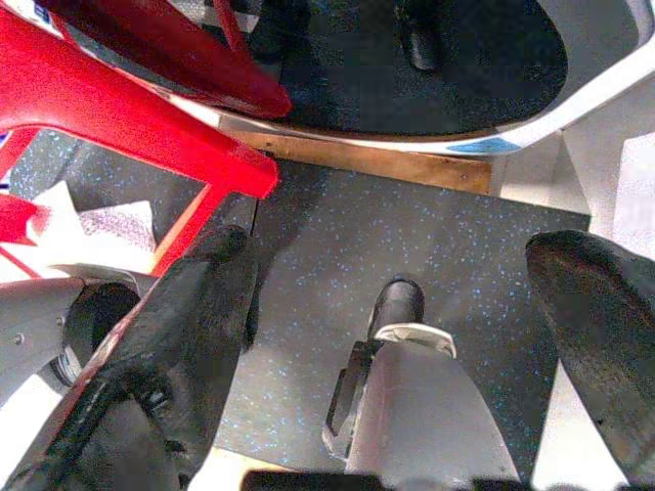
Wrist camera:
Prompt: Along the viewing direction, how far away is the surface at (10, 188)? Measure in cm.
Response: Around 76.6 centimetres.

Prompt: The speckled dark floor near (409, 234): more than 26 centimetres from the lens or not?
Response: Yes.

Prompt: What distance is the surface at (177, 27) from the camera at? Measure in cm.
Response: Around 42.8 centimetres.

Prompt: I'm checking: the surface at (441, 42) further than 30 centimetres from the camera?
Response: Yes.

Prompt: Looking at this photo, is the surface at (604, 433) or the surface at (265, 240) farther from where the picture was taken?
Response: The surface at (265, 240).

